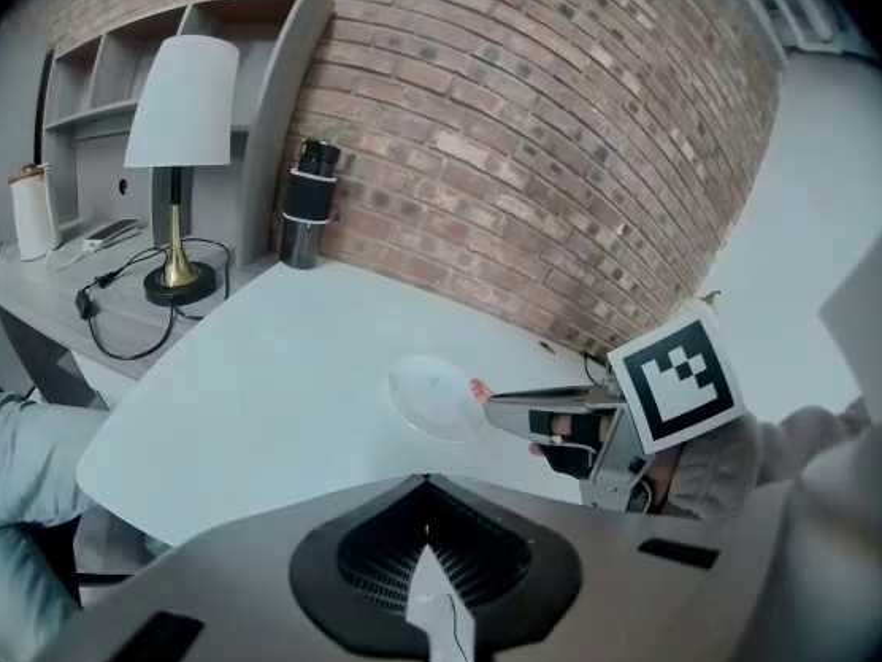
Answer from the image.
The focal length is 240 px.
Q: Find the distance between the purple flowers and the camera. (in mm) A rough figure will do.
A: Not in frame
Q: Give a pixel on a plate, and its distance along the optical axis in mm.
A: 437,396, 318 mm
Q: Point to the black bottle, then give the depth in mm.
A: 305,207, 364 mm
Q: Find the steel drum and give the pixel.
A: Steel drum not found
